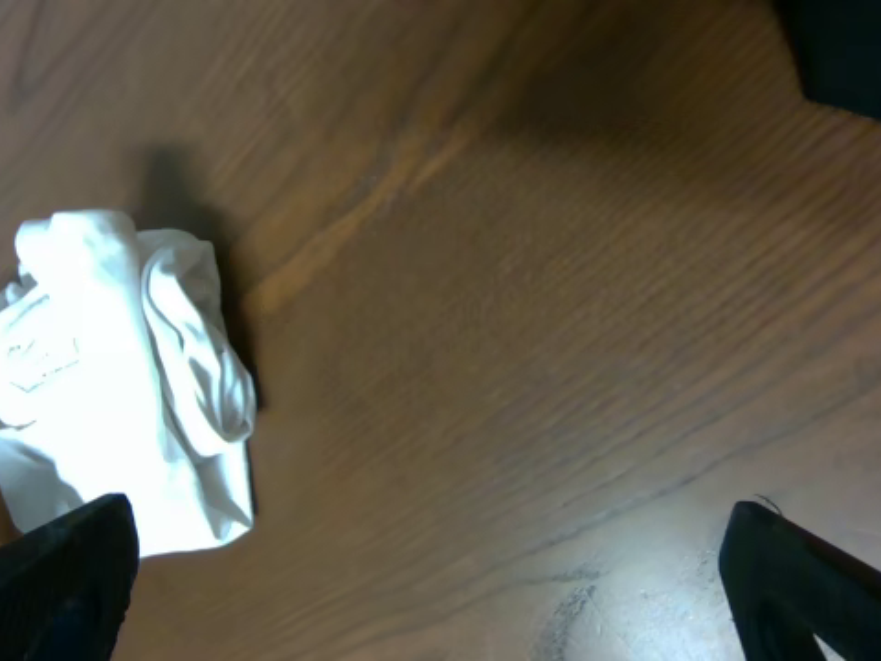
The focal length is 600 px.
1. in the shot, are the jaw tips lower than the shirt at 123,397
yes
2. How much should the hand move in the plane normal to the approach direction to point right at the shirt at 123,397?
left by 0.14 meters; down by 0.07 meters
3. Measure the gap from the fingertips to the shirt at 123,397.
0.22 meters
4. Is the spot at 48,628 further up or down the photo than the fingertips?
down
